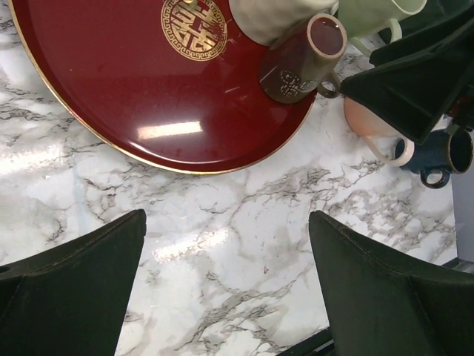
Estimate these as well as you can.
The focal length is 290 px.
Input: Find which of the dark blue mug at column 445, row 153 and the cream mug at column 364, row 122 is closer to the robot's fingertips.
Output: the cream mug
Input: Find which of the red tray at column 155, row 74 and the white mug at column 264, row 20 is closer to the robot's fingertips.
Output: the red tray
